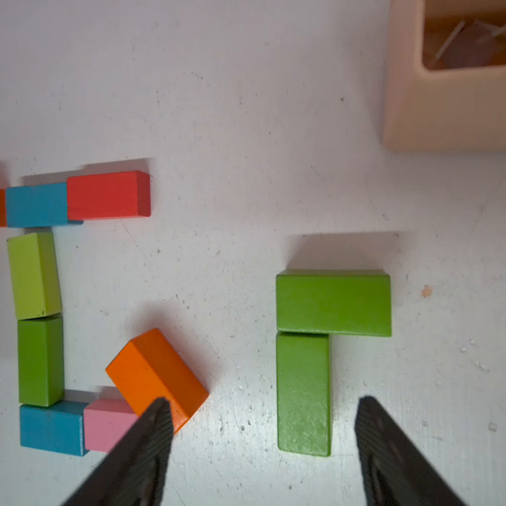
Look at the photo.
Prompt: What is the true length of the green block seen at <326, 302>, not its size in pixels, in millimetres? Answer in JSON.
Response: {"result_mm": 60}

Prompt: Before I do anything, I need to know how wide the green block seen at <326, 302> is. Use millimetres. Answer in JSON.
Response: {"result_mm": 31}

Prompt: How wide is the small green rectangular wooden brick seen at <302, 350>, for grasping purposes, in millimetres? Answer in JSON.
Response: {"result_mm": 29}

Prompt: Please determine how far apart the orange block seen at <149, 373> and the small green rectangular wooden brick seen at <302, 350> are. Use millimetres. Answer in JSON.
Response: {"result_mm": 99}

